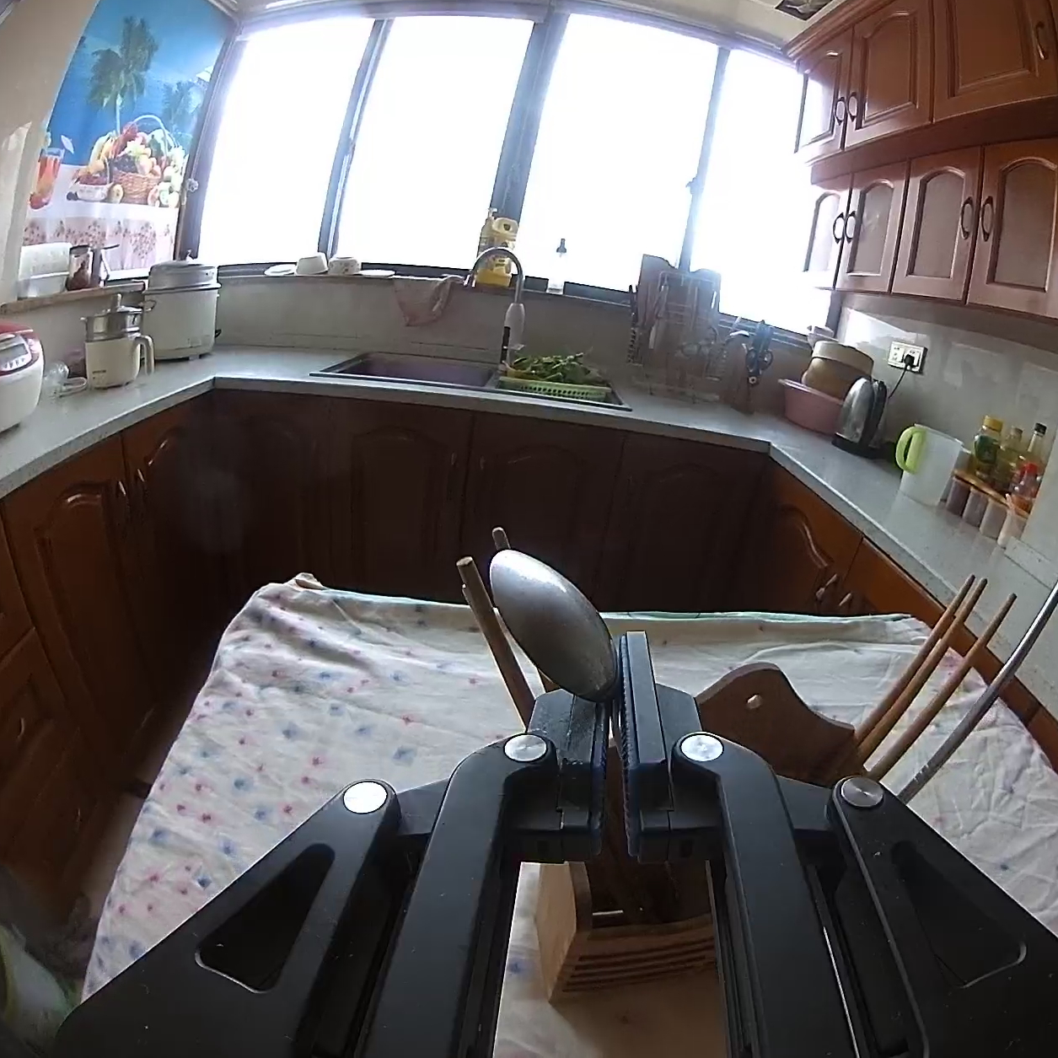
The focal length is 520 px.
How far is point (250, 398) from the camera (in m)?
1.02
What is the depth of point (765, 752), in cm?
19.3
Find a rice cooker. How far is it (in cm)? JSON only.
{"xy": [180, 336], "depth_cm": 107.8}
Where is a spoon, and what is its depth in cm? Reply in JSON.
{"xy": [550, 618], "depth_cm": 9.4}
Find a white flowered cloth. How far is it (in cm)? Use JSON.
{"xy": [326, 690], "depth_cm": 34.2}
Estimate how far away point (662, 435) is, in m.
1.20
